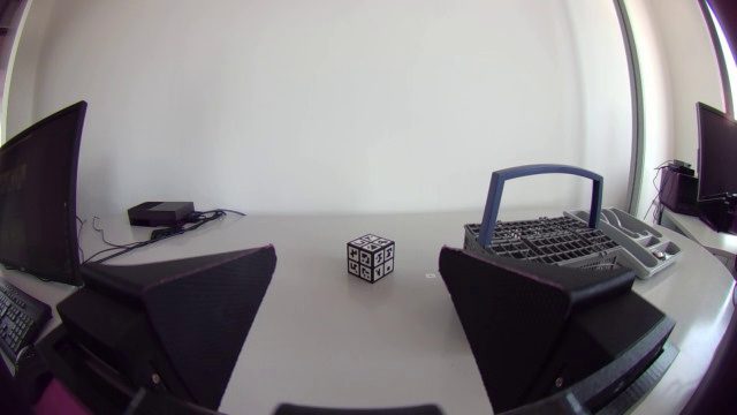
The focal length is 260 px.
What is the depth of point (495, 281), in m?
0.065
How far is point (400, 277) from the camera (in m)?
0.441
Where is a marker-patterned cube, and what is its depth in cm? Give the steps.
Location: (370, 248)
Edge pixels: (348, 258), (394, 258)
Apparent span = 394 - 348 = 46 px
Physical span: about 8.1 cm
Distance = focal length * physical span / apparent span = 260 * 8.1 / 46 = 45.8 cm
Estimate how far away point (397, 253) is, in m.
0.538
